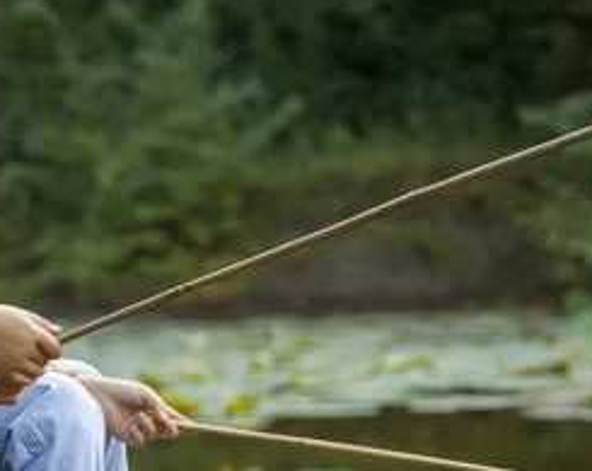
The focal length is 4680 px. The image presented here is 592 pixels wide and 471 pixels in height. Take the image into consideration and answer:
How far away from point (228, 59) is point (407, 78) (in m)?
1.41

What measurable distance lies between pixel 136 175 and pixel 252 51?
4.14 metres

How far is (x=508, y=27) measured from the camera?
29111mm

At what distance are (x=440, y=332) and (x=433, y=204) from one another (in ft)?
11.6

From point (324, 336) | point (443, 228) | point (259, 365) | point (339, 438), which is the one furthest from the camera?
point (443, 228)

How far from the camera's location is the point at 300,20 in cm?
2919

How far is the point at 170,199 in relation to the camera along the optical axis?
994 inches

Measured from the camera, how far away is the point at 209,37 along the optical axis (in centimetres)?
2679

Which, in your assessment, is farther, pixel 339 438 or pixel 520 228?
pixel 520 228

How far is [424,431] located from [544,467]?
4.89 feet

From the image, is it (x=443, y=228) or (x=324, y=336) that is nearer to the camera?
(x=324, y=336)

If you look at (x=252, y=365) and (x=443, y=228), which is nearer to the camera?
(x=252, y=365)

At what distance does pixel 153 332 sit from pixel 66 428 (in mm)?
15545

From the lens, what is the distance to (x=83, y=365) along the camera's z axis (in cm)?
712

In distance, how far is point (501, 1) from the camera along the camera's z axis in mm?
28649

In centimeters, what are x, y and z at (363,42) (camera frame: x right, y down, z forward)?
(42, -121, 2944)

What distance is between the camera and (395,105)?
95.3ft

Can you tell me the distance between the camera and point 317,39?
29266 millimetres

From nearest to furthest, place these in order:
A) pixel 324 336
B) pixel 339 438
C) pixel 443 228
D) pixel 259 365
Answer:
1. pixel 339 438
2. pixel 259 365
3. pixel 324 336
4. pixel 443 228

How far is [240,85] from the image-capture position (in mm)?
28206

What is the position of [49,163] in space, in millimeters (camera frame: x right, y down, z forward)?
(-1408, -415, 26737)

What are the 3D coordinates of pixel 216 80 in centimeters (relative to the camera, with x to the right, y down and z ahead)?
(-49, -94, 2851)

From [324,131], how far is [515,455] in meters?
14.4
